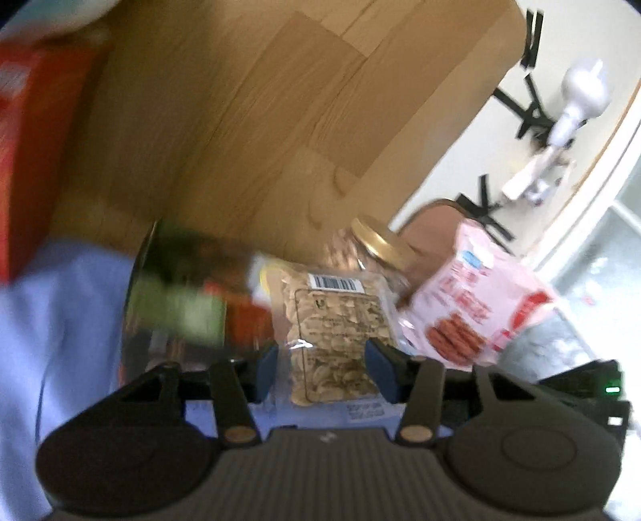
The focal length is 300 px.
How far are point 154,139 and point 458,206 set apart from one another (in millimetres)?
417

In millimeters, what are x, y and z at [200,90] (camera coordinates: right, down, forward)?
(-123, -176, 226)

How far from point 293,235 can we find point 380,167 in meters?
0.14

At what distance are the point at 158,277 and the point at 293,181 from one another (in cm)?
19.8

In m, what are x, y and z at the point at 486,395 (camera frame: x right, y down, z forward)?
(0.044, 0.033, 0.069)

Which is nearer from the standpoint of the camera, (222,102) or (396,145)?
(222,102)

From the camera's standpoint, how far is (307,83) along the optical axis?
9.89 inches

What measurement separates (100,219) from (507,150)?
575mm

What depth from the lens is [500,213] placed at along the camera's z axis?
1.536 feet

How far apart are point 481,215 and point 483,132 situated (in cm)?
14.9

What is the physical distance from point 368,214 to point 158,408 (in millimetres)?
365

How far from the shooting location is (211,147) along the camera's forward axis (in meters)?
0.27

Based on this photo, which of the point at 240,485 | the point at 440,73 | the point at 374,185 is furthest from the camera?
the point at 374,185

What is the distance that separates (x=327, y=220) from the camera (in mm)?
384

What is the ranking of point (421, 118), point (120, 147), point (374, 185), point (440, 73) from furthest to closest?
point (374, 185) → point (421, 118) → point (440, 73) → point (120, 147)

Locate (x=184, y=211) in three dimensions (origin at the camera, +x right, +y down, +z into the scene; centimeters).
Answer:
(-16.5, -7.2, 31.0)

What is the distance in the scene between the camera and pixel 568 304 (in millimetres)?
508

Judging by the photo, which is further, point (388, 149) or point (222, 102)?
point (388, 149)

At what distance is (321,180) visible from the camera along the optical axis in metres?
0.34

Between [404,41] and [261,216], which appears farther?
[261,216]

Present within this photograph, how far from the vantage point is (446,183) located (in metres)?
0.40

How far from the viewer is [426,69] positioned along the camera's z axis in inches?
10.36

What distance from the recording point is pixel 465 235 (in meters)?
0.43
